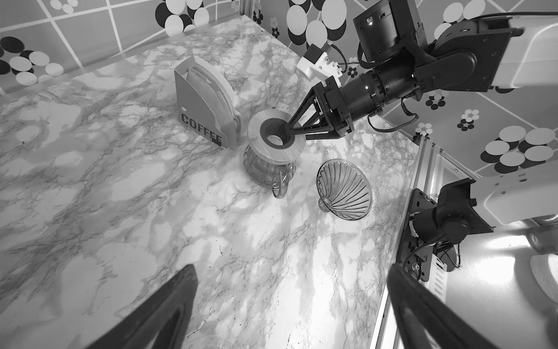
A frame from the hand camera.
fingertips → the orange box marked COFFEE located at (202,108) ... 32.2 cm.
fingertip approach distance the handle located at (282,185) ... 25.6 cm.
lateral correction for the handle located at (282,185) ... Left: 1.1 cm.
